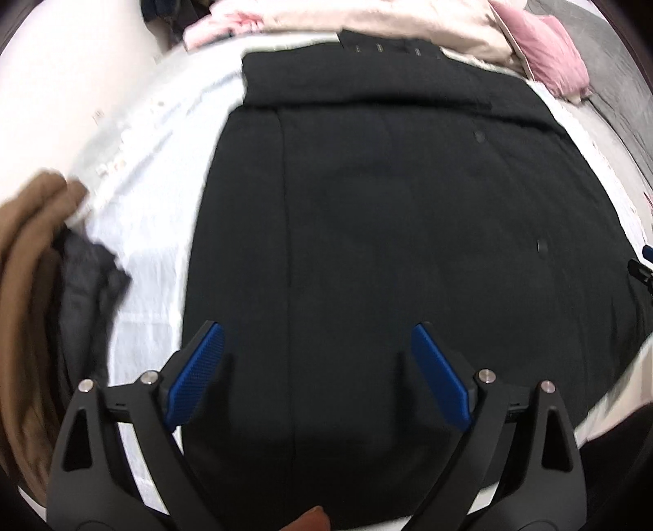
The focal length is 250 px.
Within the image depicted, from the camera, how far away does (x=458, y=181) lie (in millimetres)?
195

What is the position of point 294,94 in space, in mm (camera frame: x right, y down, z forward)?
(-28, -204, 258)

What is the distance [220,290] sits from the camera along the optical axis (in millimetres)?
161

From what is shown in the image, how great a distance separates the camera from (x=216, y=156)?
22.9cm

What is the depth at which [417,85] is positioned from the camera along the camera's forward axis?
235 mm

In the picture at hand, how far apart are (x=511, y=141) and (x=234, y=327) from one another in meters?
0.359

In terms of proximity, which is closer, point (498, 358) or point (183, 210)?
point (498, 358)

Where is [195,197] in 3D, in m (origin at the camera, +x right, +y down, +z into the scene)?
(-0.123, -0.066, 0.229)

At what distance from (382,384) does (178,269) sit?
184 mm

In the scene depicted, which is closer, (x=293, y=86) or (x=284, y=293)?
(x=284, y=293)

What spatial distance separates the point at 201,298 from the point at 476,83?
0.451 m

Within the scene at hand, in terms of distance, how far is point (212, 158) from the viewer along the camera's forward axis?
0.753 feet

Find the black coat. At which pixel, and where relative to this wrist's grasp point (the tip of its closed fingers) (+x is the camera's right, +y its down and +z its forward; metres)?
(387, 229), offset (0.052, -0.058, 0.048)

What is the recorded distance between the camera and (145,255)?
0.661 feet

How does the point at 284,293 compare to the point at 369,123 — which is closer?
the point at 284,293

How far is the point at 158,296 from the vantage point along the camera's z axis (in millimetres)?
187

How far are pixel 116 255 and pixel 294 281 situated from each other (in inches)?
7.48

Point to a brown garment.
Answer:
[29,286]

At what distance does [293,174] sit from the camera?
0.680ft
